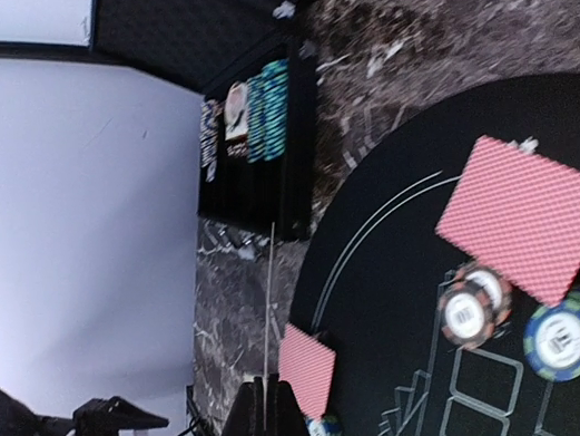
What is the true 3D distance from pixel (20,76) to pixel (185,123)? Measure in cm. No need to be exact. Just the number.
Answer: 36
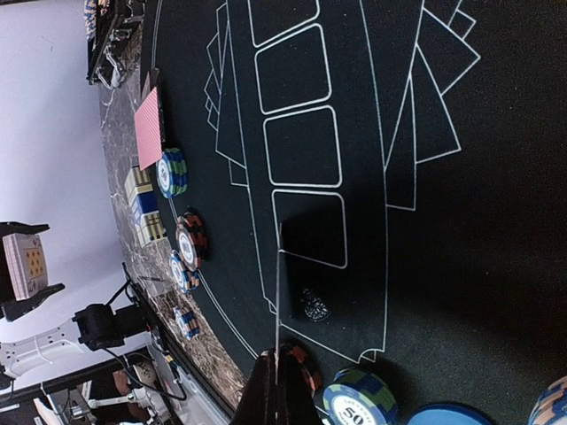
What is the true 3D distance from pixel (330,332) to pixel (250,392)? Measure in cm. No need to be exact. Just the number.
Answer: 8
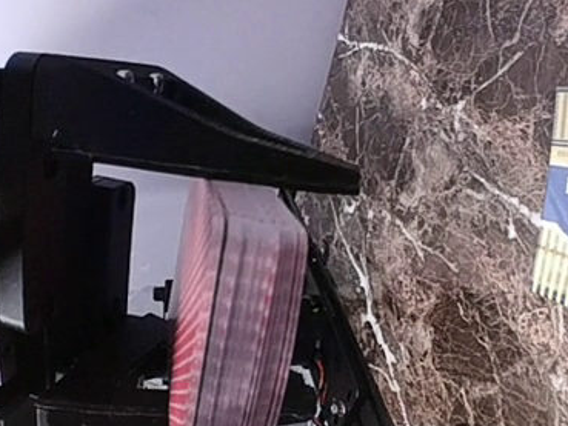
What is the true 3D distance from pixel (193,392) to pixel (491,43)? Measure in cm. No need to be exact. Just the number.
Answer: 26
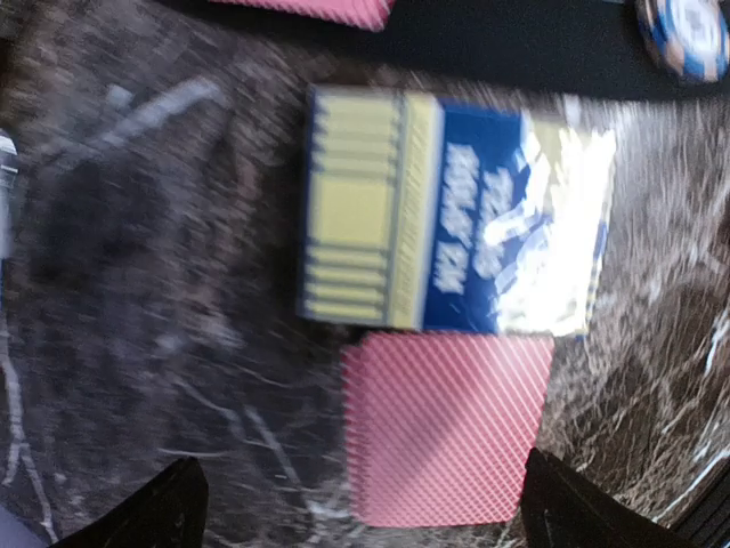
What is the true 3D distance from pixel (92,290) to pixel (549,58)? Measure in cm. No need to be exact. Just the number.
Answer: 20
